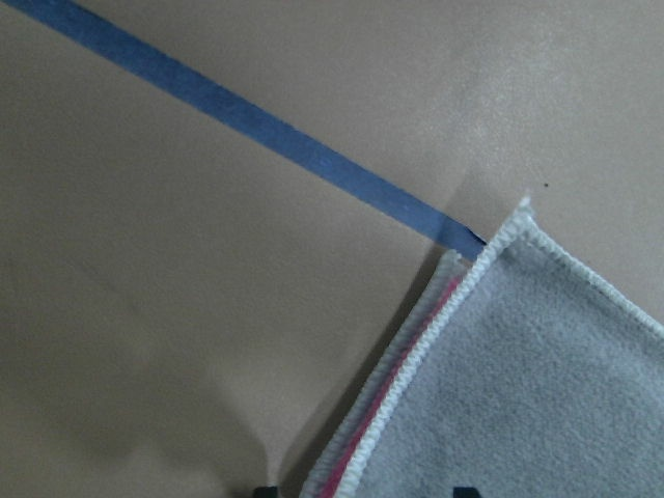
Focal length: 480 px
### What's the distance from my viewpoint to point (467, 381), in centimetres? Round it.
17 centimetres.

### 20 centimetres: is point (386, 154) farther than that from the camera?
No.

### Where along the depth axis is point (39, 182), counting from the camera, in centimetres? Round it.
14 centimetres.

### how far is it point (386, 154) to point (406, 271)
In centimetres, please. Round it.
4 centimetres.

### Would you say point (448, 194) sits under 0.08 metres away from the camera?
No.

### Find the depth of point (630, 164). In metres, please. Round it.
0.18 metres.

